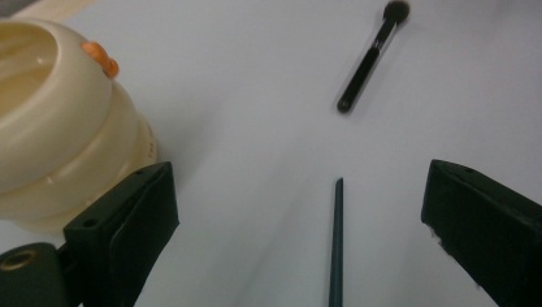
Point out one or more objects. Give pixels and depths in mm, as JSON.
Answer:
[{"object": "cup", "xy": [57, 122], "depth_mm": 125}, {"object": "thin paintbrush", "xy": [334, 250], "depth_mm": 176}]

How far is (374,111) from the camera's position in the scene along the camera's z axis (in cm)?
23.3

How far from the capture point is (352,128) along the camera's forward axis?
0.23 metres

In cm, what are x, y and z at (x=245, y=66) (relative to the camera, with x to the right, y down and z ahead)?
(-2.4, -8.1, 26.2)

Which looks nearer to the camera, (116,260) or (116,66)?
(116,260)

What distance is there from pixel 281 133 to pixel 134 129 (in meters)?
0.11

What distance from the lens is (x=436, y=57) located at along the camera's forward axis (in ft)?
0.86

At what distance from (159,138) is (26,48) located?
95 millimetres

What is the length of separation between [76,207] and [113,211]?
125mm

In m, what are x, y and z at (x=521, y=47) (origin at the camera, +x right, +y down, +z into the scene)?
(0.237, -0.100, 0.264)

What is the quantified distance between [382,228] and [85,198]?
0.18 metres

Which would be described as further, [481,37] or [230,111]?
[481,37]

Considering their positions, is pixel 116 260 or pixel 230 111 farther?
pixel 230 111

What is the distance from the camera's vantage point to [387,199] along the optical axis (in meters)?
0.20

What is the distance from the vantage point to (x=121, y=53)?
27.6cm

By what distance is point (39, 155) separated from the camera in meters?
0.12

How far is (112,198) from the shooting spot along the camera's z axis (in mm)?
71

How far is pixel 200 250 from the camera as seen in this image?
0.18 meters
